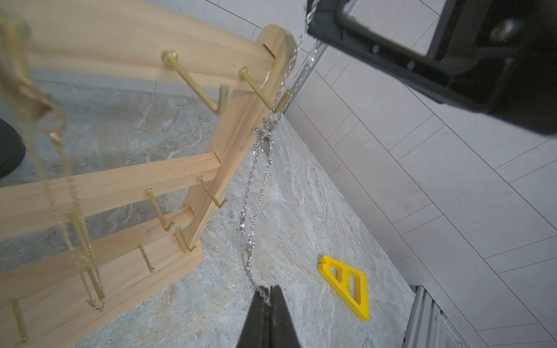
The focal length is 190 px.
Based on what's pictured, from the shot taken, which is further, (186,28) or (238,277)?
(238,277)

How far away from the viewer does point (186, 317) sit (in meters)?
0.25

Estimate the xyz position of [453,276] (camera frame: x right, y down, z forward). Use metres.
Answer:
(0.478, 0.228, 0.505)

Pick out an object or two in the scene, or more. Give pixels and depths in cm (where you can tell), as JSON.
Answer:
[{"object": "necklace", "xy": [265, 141]}, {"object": "jewelry display stand", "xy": [238, 126], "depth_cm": 14.8}]

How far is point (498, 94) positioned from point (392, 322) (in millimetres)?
512

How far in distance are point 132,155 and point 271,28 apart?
0.32 m

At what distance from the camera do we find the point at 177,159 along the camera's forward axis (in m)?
0.15

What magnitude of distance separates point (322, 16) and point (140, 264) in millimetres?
292

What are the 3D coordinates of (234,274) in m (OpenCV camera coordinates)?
(-0.056, 0.137, 0.309)

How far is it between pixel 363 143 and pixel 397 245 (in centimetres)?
30.5

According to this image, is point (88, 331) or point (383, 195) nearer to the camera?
point (88, 331)

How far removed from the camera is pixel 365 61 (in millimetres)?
88

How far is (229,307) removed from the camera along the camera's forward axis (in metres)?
0.28

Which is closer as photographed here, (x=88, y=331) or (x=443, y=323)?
(x=88, y=331)

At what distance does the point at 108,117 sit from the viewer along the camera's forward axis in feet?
1.13

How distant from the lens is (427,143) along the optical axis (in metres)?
0.50

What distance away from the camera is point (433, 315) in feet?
1.67

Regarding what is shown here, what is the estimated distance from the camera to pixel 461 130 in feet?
1.48
